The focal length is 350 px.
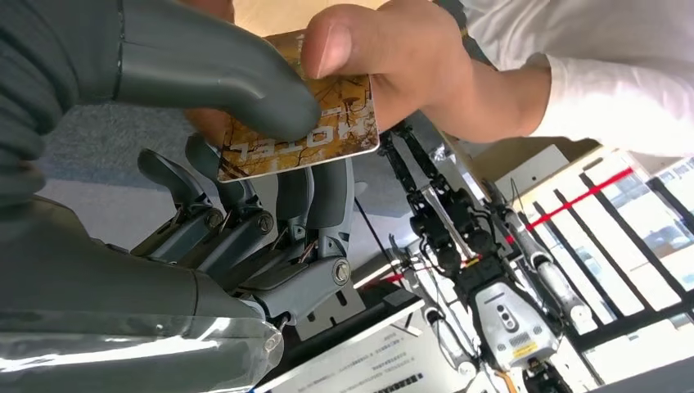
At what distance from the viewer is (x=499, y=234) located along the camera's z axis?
1.805 m

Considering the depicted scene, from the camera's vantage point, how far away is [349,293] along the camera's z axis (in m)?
1.018

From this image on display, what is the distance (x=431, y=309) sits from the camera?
5.566ft

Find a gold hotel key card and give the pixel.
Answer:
[347,131]
